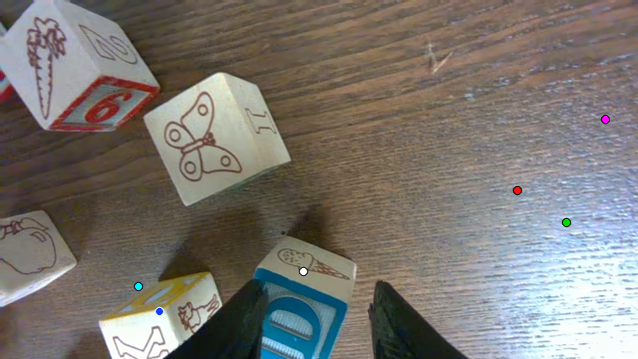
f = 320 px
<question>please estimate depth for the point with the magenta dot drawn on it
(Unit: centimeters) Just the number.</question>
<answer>10.3</answer>
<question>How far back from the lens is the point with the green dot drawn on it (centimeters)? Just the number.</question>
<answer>10.9</answer>
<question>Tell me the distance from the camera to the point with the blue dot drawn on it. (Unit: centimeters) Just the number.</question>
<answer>10.7</answer>
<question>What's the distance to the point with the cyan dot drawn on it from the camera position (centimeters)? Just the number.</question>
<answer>14.5</answer>
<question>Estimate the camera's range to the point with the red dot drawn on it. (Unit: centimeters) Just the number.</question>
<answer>11.1</answer>
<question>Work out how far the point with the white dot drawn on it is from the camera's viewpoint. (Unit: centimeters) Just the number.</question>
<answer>10.3</answer>
